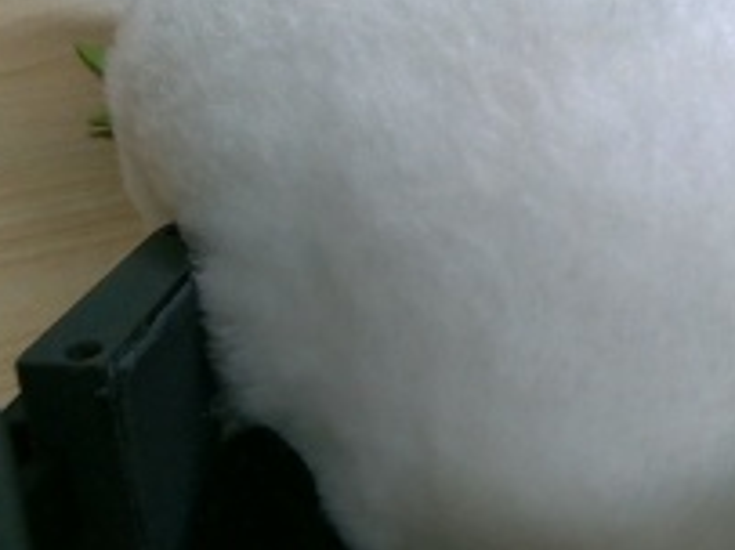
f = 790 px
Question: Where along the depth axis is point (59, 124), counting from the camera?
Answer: Around 182 mm.

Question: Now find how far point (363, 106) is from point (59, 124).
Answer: Around 130 mm.

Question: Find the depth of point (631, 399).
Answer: Around 68 mm.

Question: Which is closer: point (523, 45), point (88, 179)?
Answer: Point (523, 45).

